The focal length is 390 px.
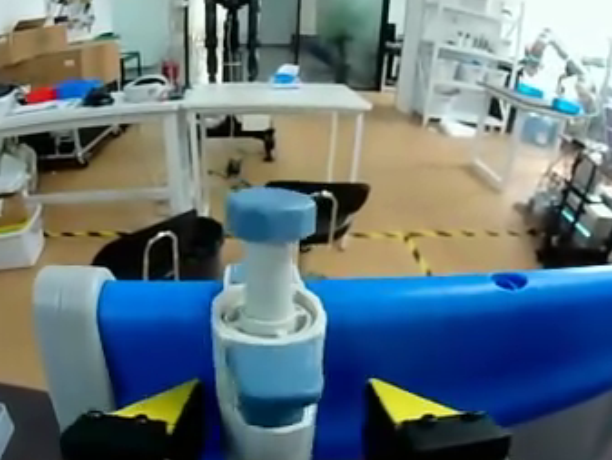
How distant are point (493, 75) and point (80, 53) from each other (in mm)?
4242

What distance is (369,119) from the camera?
13.586 feet

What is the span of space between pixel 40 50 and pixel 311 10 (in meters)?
3.831

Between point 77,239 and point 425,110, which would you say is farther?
point 425,110

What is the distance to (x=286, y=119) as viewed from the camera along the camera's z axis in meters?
3.937

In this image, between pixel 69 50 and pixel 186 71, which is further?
pixel 186 71

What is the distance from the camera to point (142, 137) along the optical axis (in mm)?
3285

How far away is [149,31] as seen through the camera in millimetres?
4751

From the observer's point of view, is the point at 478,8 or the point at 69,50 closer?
the point at 69,50

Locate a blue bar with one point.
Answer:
(498, 340)

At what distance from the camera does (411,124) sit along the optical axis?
4.109 meters

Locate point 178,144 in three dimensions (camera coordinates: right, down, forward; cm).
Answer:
(-53.5, -36.5, 154.8)

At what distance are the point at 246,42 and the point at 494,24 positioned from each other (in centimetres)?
304.2

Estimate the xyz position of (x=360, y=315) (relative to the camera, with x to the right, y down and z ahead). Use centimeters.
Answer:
(1.8, 2.7, 12.1)

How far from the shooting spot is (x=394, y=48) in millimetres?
5219

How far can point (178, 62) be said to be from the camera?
5.048 m

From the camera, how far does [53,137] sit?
245.5 centimetres

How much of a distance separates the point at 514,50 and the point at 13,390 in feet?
16.886
